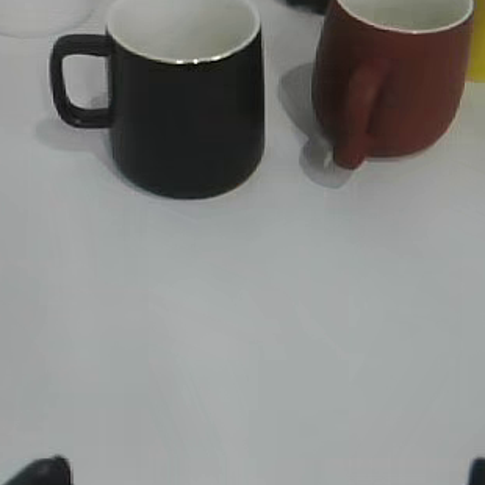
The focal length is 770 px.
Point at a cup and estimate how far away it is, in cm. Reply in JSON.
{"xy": [180, 43], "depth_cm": 44.4}
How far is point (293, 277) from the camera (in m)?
0.396
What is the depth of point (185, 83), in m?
0.382
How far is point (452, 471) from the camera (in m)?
0.325
